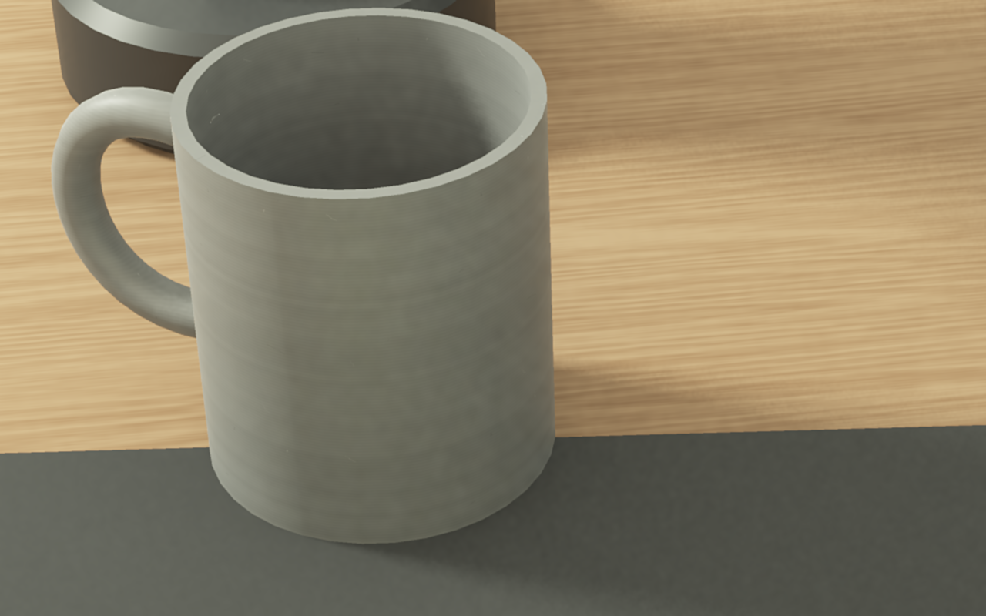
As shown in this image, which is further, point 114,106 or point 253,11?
point 253,11

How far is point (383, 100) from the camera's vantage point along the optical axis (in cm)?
53.9

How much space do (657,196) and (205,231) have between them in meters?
0.158

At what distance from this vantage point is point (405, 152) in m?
0.545

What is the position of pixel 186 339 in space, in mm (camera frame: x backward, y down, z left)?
(-579, 7, 67)

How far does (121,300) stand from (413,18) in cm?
8.7

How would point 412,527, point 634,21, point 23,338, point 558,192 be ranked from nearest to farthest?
point 412,527, point 23,338, point 558,192, point 634,21

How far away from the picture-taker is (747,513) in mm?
521

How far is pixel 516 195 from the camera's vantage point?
1.607ft

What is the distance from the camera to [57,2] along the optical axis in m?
0.646

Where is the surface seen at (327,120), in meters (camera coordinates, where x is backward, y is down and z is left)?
(-0.540, -0.038, 0.034)

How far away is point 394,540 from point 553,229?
11.8 cm

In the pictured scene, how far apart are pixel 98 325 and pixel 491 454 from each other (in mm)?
114

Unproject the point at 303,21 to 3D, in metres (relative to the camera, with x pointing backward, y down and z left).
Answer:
(-0.527, -0.057, 0.038)

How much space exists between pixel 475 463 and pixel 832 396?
0.085 metres

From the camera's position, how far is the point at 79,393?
0.564 metres

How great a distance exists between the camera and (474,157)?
0.538m

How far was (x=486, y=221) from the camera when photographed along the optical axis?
48.6cm

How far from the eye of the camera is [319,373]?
0.495 meters

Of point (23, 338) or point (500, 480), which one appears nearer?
point (500, 480)

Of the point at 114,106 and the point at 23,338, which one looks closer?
the point at 114,106

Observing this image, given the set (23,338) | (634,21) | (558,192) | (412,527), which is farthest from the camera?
(634,21)

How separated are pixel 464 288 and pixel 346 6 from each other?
0.517 feet
